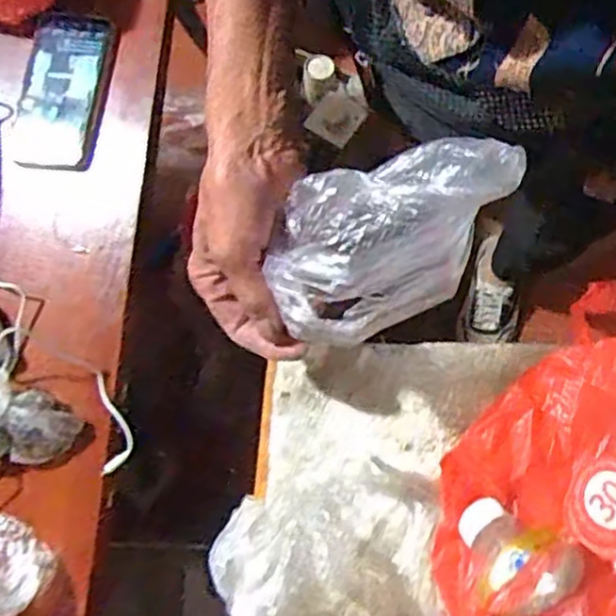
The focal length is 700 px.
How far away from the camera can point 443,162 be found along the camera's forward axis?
378 mm

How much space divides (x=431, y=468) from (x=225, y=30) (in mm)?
296

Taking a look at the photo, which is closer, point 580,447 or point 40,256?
point 580,447

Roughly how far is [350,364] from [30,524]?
388mm

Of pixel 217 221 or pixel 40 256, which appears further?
pixel 40 256

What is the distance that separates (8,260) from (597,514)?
607mm

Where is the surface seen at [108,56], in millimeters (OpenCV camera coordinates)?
(-208, -271, 764)

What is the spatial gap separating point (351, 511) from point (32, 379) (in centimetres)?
38.7

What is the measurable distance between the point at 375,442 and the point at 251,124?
0.21 m

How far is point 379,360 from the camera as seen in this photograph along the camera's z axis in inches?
18.90

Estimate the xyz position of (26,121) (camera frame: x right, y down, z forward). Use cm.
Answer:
(-28.6, -19.8, 77.0)

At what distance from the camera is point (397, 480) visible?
456mm

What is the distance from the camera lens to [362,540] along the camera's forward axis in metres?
0.45

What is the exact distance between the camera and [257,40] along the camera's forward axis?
40.3 centimetres

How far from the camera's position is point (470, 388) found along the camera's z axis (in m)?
0.46

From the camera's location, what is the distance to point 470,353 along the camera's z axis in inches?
18.30

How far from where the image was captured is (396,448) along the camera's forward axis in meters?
0.46

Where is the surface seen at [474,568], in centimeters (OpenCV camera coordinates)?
(10.3, 15.6, 43.5)

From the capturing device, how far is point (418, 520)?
0.45 metres

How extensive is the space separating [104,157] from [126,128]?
0.122 ft
